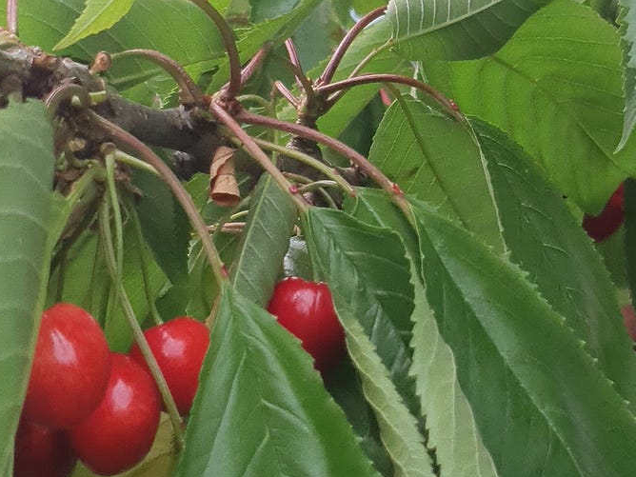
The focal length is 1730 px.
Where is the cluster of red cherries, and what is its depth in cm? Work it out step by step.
Pixel: (127, 387)
Endpoints: (13, 444), (333, 298)
Size in pixels = sqrt((333 - 13)^2 + (444 - 298)^2) = 352 px
Physical size: about 8.0 cm
Depth = focal length * physical size / size in pixels = 1730 * 8.0 / 352 = 39.3 cm
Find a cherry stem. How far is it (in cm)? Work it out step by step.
Pixel: (124, 296)
Endpoints: (107, 160), (178, 444)
Size in pixels = sqrt((178 - 107)^2 + (444 - 160)^2) = 293 px
Physical size: about 6.8 cm
Depth = focal length * physical size / size in pixels = 1730 * 6.8 / 293 = 40.2 cm
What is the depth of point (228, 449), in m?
0.38
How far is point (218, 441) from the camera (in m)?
0.38
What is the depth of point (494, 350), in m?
0.40
